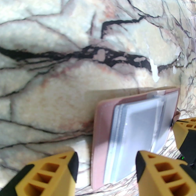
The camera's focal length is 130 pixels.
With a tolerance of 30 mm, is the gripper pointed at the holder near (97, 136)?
Yep.

